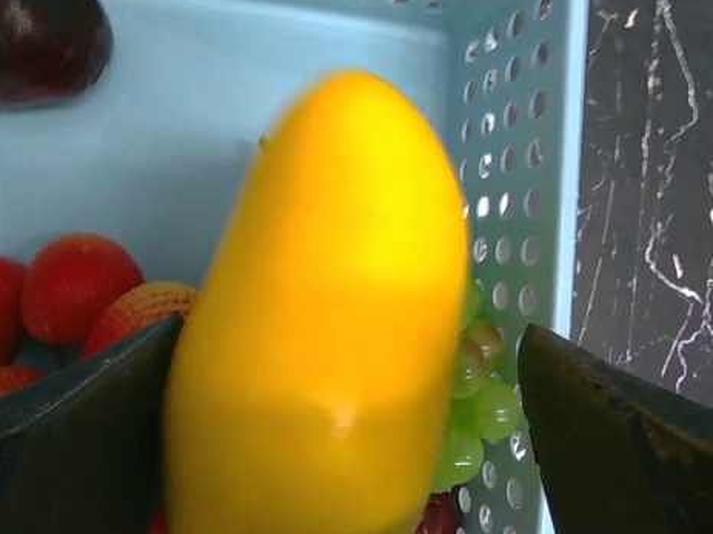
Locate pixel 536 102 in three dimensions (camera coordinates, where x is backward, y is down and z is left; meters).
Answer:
(-0.183, -0.050, -0.055)

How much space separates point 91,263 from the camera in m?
0.18

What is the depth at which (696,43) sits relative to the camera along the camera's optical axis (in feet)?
0.90

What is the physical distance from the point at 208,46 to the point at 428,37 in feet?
0.28

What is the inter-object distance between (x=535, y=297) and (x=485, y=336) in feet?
0.06

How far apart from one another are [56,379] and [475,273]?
14.5 cm

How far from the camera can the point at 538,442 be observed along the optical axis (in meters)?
0.13

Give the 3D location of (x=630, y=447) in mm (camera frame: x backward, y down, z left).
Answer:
(-88, 26, -40)

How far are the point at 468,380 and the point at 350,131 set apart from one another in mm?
88

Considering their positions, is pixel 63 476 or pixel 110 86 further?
pixel 110 86

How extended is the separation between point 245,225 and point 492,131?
119 mm

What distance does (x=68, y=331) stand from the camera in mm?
179

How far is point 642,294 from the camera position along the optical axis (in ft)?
0.90

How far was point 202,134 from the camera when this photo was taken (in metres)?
0.22

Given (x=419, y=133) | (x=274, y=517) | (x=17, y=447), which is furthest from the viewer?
(x=419, y=133)

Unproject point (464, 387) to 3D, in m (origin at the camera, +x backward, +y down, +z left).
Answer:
(-0.173, 0.034, -0.031)

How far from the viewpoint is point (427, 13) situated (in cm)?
22.5

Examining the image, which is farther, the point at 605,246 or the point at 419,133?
the point at 605,246

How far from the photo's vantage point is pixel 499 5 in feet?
0.66

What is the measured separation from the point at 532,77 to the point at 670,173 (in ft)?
0.42

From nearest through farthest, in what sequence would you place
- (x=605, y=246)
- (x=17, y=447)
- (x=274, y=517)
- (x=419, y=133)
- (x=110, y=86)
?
(x=17, y=447) < (x=274, y=517) < (x=419, y=133) < (x=110, y=86) < (x=605, y=246)

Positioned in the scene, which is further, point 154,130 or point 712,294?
point 712,294

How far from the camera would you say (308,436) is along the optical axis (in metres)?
0.10
